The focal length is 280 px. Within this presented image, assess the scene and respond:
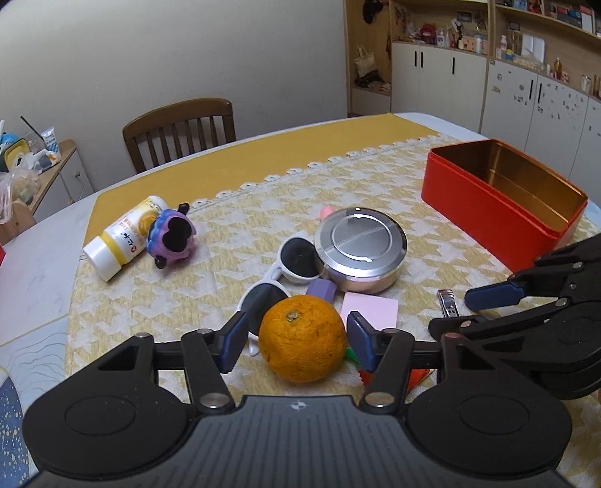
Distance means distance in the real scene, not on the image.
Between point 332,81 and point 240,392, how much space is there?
142.5cm

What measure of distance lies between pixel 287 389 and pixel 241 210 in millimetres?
221

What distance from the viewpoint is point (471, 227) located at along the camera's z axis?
0.856ft

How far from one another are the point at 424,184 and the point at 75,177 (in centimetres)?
102.7

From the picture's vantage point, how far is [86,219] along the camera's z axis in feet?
1.19

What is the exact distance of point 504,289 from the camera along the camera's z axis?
15.6 centimetres

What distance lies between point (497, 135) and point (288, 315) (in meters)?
2.28

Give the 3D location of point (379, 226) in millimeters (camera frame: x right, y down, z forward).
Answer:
(68, -20, 227)

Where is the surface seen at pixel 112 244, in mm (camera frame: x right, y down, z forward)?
(-188, -6, 241)

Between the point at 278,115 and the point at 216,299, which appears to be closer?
the point at 216,299

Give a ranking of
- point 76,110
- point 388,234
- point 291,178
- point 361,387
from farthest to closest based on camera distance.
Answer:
point 76,110
point 291,178
point 388,234
point 361,387

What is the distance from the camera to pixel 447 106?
73.99 inches

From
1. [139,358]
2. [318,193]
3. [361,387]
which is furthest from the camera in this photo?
[318,193]

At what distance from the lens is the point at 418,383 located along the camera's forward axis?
0.16 metres

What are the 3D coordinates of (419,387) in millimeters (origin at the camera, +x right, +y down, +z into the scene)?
(80, 91, 157)

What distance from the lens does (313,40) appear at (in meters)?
1.04

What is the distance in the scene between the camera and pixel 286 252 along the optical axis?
0.768 feet

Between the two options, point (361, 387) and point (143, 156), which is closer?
point (361, 387)

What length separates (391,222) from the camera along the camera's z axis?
0.23 m

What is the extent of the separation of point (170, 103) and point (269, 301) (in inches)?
42.49

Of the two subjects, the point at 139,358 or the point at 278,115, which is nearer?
the point at 139,358

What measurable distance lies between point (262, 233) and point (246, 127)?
1.03m

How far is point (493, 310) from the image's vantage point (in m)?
0.19
